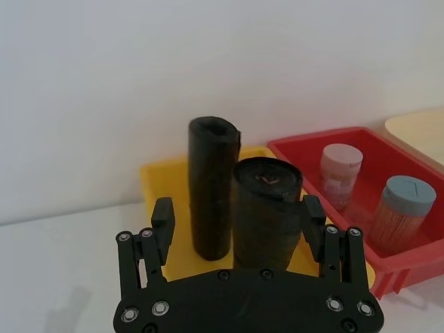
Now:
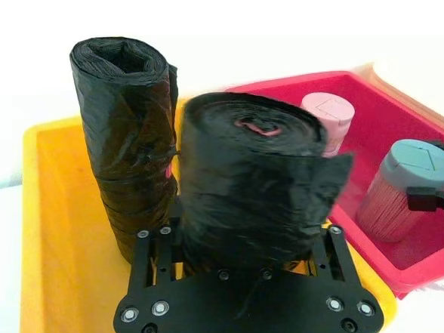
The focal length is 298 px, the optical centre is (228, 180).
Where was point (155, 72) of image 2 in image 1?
[231, 135]
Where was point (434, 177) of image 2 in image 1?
[417, 201]
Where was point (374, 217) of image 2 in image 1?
[380, 232]
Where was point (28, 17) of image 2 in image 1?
[154, 104]
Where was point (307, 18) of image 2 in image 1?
[327, 92]
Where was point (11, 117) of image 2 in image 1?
[134, 160]
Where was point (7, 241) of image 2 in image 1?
hidden
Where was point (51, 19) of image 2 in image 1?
[166, 104]
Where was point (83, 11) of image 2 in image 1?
[183, 98]
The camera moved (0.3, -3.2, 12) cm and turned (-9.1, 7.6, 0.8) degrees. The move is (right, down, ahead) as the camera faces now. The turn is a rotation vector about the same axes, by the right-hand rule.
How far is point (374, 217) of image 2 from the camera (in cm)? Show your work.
Match in image 1: (380, 232)
Lens distortion: small
Without the rotation = (380, 232) rotated by (9.1, -7.6, -0.8) degrees = (332, 181)
Disparity in x = 332 - 374 = -42 px
Pixels from centre = 332 - 228 = 104 px
Depth = (focal length · move right - pixels from centre · move ahead) / disparity = (298 · 0.3 - 104 · 12) / (-42) = (89.4 - 1248) / (-42) = -1158.6 / (-42) = 27.6 cm
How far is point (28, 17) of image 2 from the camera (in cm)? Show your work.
Match in image 1: (154, 104)
Lens distortion: small
Without the rotation = (154, 104) rotated by (9.1, -7.6, -0.8) degrees = (103, 48)
Disparity in x = 103 - 28 = 75 px
Pixels from centre = 103 - 228 = -125 px
Depth = (focal length · move right - pixels from centre · move ahead) / disparity = (298 · 0.3 - (-125) · 12) / 75 = (89.4 - (-1500)) / 75 = 1589.4 / 75 = 21.2 cm
